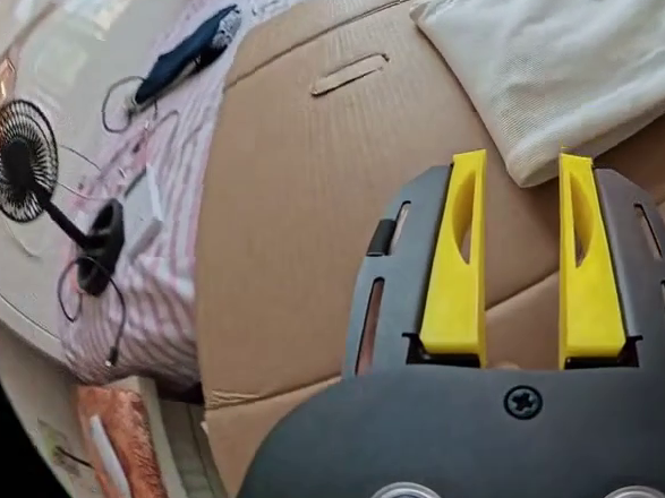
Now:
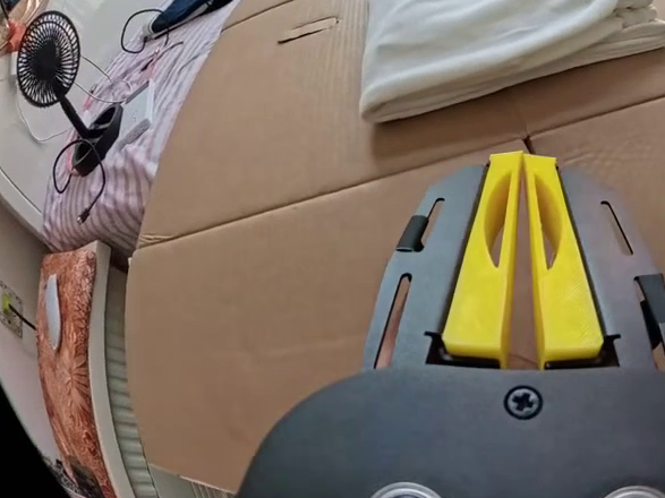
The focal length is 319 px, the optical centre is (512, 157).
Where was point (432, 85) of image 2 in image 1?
[603, 131]
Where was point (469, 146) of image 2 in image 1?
[658, 196]
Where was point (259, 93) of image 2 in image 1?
[317, 168]
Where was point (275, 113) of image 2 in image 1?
[358, 195]
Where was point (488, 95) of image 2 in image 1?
[644, 130]
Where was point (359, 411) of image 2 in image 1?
on the gripper
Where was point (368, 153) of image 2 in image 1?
[539, 231]
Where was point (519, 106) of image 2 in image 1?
out of view
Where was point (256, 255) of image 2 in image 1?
hidden
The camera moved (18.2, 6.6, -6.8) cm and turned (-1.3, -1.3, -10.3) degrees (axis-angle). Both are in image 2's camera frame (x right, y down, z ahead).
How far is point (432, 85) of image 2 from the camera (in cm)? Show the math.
Same point in image 1: (603, 131)
Lens distortion: small
Corrected for the turn = (603, 131) rotated by (1.3, 1.3, 10.3) degrees = (615, 141)
Parallax in x = 615 - 432 = 183 px
Pixels from centre = 615 - 512 = 103 px
Depth = (focal length * move right - pixels from centre * move ahead) / parallax = (319 * 18.2 - 103 * (-6.8)) / 183 = (5805.8 - (-700.4)) / 183 = 6506.2 / 183 = 35.6 cm
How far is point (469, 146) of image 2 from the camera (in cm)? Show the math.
Same point in image 1: (658, 196)
Lens distortion: too large to triangulate
Depth ~ 34.6 cm
